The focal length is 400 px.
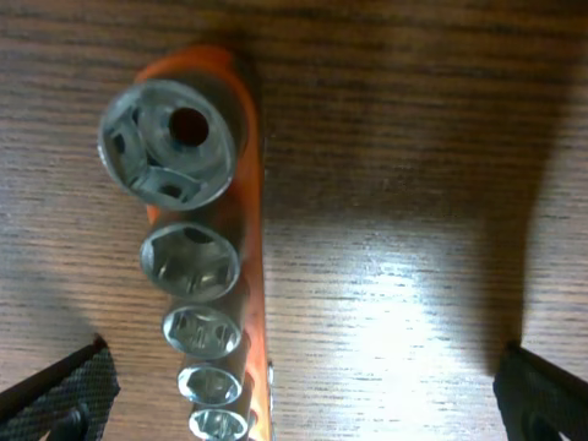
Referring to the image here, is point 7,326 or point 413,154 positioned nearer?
point 413,154

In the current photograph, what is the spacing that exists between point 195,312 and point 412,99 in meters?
0.048

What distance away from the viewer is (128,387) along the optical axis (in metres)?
0.103

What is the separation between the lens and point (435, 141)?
0.219 feet

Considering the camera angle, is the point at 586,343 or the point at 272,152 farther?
the point at 586,343

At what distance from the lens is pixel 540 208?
0.239 feet

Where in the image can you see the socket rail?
[256, 294]

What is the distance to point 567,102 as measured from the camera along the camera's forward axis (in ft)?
0.206

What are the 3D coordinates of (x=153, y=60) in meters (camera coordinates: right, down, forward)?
(-0.022, -0.025, 0.061)

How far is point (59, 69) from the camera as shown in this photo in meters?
0.062

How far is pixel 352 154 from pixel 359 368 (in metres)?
0.056

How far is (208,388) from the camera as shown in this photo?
7.1cm

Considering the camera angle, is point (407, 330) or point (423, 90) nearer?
point (423, 90)

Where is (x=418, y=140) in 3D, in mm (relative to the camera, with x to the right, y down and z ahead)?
(21, -14, 66)

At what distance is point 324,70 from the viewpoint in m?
0.061

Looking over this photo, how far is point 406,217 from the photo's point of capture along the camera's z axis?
2.93 inches

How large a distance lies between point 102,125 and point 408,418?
104 millimetres
